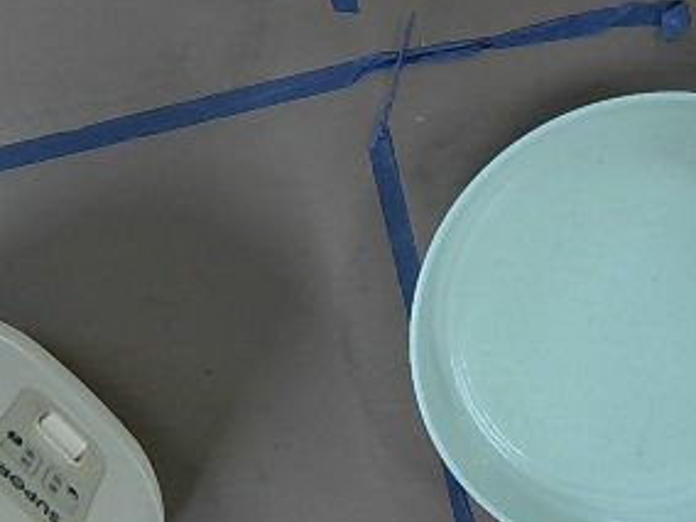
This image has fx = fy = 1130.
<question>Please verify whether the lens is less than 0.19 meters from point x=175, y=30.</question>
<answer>no</answer>
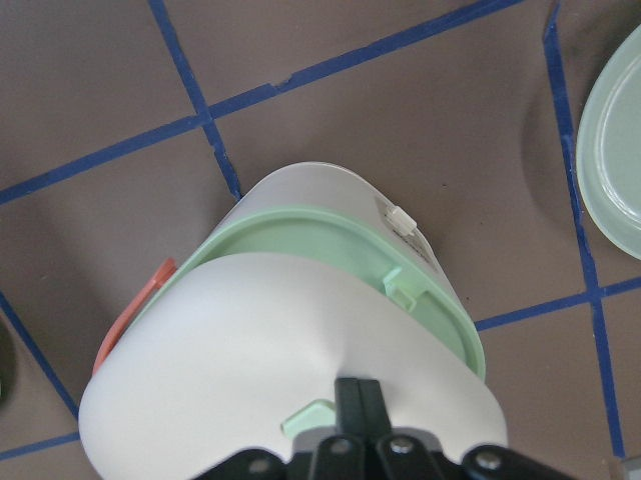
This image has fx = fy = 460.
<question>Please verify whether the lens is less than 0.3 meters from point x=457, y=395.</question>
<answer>yes</answer>
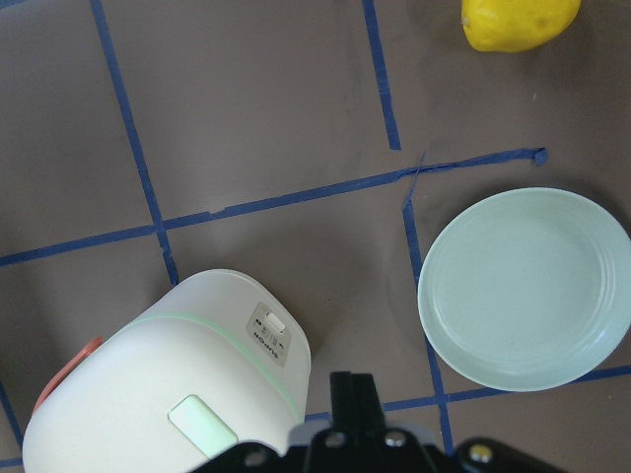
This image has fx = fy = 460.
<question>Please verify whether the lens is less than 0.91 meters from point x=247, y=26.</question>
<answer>yes</answer>
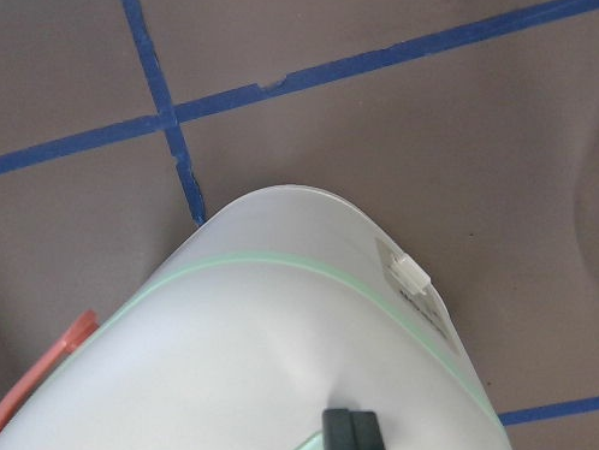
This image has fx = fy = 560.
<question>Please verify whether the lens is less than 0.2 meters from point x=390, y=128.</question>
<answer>no</answer>
